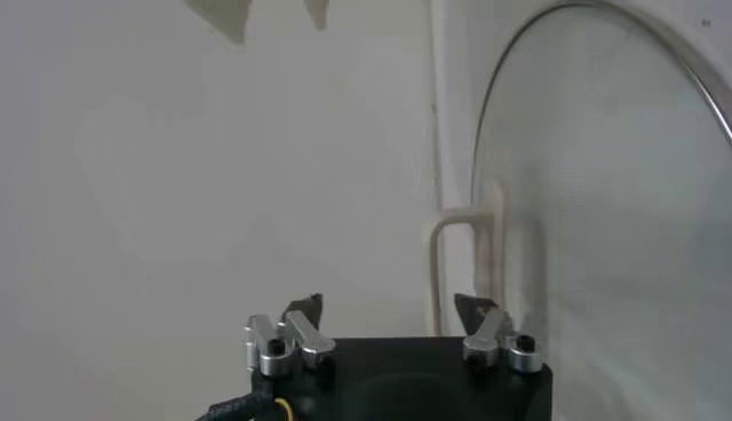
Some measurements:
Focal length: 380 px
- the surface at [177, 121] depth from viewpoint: 55.3cm
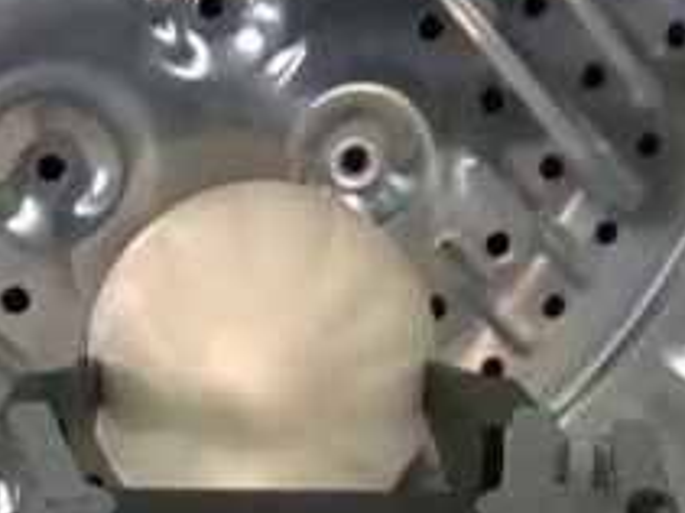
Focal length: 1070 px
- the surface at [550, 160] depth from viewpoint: 27.2cm
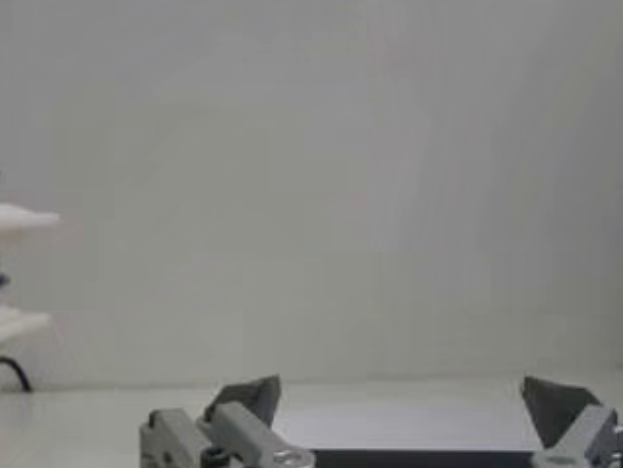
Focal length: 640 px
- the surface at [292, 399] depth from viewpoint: 64.1cm
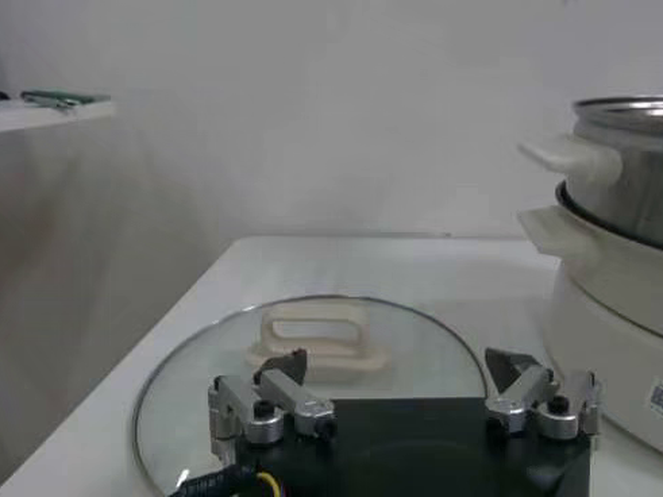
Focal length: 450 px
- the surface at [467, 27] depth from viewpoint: 56.3cm
